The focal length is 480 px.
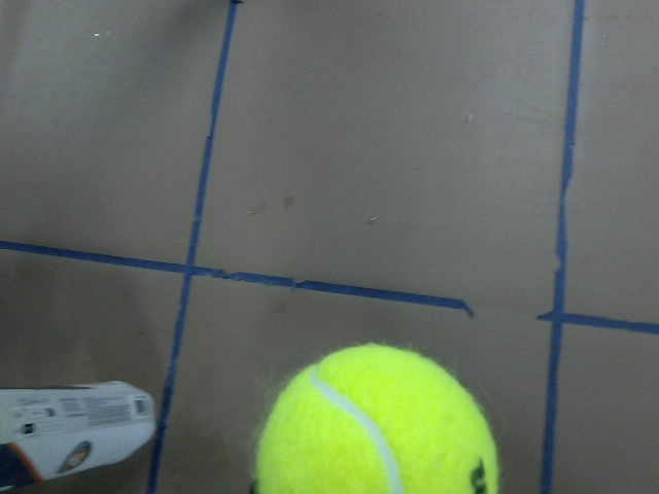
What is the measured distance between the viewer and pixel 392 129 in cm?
52.8

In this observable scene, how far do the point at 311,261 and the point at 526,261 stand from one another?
222 millimetres

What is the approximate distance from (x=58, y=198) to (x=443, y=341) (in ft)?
1.641

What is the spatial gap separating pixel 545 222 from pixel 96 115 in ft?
1.813

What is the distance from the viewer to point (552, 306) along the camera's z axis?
465 millimetres

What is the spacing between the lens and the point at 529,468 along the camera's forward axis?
1.463ft

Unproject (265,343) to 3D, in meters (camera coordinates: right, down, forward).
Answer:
(-0.071, 0.106, 0.518)

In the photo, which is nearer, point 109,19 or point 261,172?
point 261,172

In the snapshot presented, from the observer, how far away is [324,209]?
1.735ft

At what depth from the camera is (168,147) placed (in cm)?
58.2

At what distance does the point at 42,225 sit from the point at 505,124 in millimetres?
566

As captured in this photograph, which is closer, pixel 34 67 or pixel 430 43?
pixel 430 43

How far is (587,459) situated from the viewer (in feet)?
1.435

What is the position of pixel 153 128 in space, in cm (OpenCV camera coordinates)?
(-21.9, -14.6, 59.1)

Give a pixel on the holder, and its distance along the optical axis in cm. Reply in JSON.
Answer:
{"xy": [72, 422], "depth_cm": 40.6}

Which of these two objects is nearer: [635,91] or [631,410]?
[631,410]

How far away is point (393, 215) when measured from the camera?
512 millimetres

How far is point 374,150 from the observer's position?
528 mm
